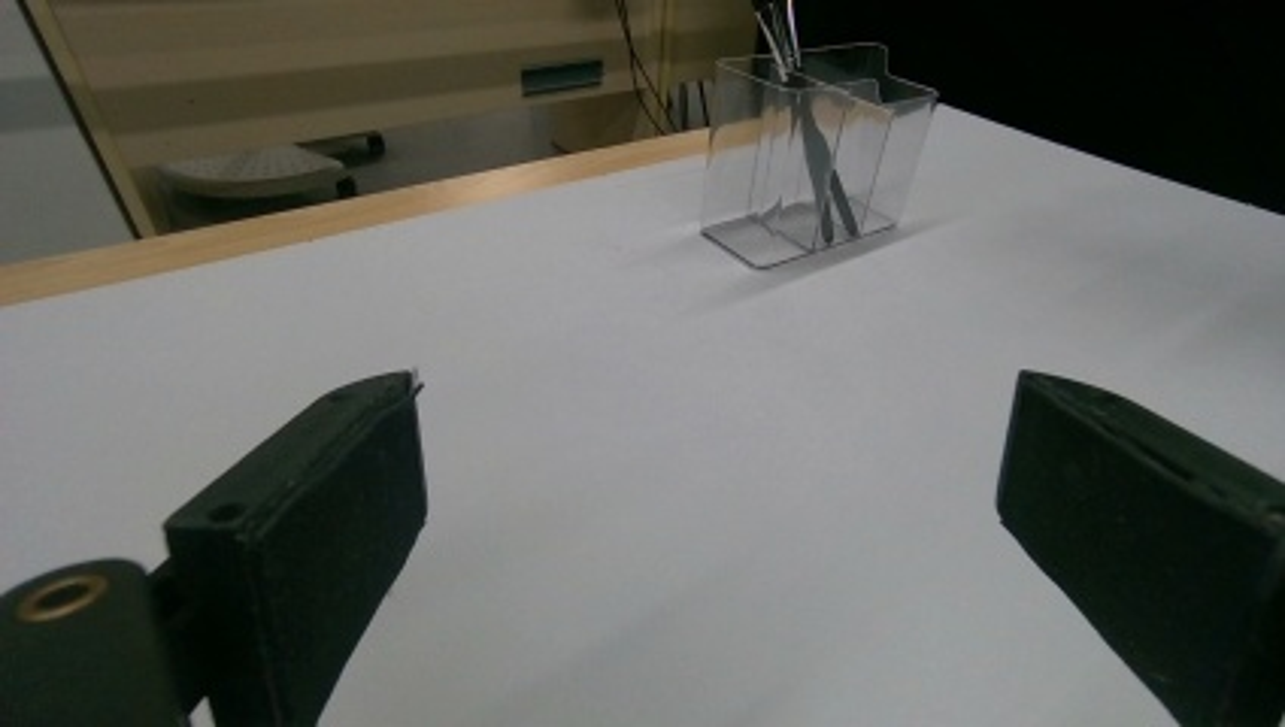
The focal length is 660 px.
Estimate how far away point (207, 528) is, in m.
0.056
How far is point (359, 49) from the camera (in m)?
1.282
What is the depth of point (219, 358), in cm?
29.7
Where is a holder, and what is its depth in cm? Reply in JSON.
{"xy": [819, 131], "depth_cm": 34.4}
